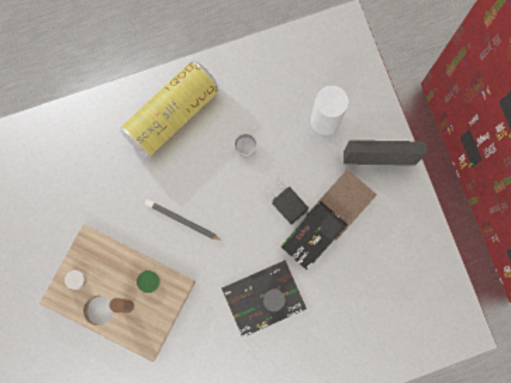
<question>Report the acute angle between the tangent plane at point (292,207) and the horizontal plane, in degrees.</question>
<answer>1 degree.</answer>
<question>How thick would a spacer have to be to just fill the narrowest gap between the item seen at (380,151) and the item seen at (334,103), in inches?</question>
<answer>1 inch.</answer>
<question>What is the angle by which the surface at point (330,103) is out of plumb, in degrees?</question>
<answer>90 degrees.</answer>
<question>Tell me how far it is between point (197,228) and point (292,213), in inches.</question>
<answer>5 inches.</answer>
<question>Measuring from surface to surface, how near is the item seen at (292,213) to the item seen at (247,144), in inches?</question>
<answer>2 inches.</answer>
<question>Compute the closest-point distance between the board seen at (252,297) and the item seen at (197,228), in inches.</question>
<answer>2 inches.</answer>
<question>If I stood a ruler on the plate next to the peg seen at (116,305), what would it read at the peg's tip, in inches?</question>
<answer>3 inches.</answer>
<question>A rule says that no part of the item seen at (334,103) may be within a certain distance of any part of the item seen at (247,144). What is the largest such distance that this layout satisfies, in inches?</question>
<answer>3 inches.</answer>
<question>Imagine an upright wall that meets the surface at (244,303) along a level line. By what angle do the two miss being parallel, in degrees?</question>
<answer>90 degrees.</answer>
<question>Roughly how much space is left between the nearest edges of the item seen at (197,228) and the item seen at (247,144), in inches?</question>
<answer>4 inches.</answer>
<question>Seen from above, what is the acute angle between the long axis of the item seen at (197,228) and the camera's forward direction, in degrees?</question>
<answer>61 degrees.</answer>
